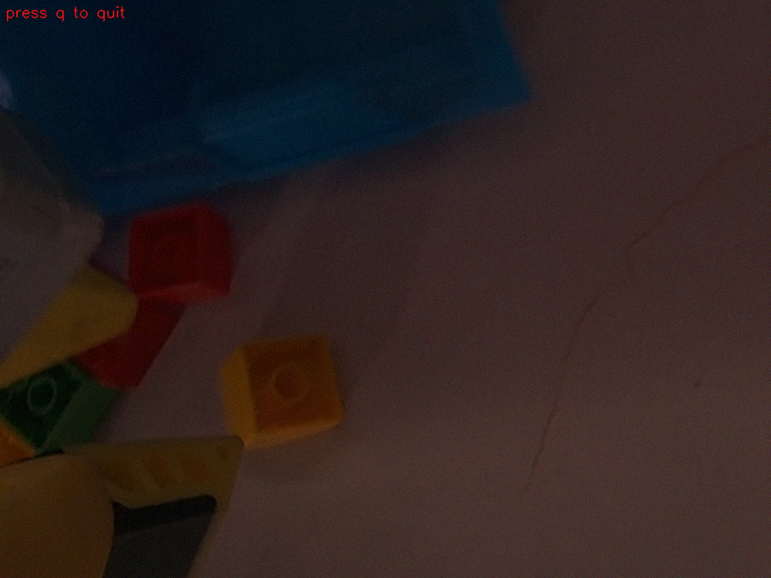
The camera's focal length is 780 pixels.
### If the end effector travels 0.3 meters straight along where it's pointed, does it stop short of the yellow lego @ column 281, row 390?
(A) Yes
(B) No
B

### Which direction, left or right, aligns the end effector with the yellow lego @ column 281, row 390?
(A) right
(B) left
B

